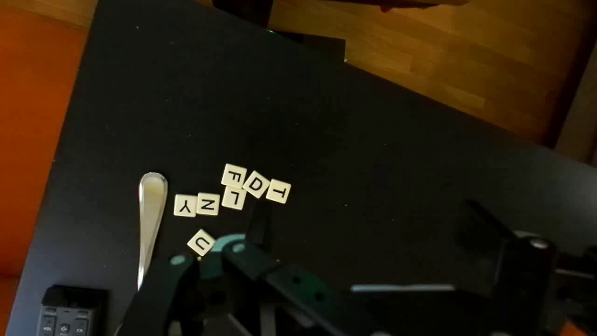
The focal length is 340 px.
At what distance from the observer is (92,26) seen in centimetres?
27.4

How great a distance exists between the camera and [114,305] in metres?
0.315

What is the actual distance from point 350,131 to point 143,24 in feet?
0.647

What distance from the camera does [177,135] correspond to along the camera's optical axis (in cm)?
29.8

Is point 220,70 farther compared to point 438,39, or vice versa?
point 438,39

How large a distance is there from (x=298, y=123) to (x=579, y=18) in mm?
1494

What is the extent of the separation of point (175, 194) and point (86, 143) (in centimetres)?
8.4

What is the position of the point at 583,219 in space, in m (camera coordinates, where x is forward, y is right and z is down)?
(0.369, 0.304, 0.054)

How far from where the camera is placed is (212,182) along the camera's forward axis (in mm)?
309

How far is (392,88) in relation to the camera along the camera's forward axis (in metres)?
0.319

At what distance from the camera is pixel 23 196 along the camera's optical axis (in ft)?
1.950

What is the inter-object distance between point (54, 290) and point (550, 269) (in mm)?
361

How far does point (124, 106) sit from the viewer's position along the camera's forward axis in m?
0.288

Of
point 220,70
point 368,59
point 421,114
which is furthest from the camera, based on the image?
point 368,59

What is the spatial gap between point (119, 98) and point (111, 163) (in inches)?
2.18

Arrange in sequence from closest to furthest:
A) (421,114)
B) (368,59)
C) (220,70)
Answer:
1. (220,70)
2. (421,114)
3. (368,59)

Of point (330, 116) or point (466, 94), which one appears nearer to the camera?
point (330, 116)

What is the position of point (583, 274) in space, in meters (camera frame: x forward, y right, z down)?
(0.109, 0.090, 0.033)

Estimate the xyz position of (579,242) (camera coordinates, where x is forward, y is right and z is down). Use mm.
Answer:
(373, 303, 79)

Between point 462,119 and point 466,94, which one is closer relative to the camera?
point 462,119

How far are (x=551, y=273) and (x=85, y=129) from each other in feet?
1.054

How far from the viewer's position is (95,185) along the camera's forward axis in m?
0.296

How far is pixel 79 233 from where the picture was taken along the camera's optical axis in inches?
11.85
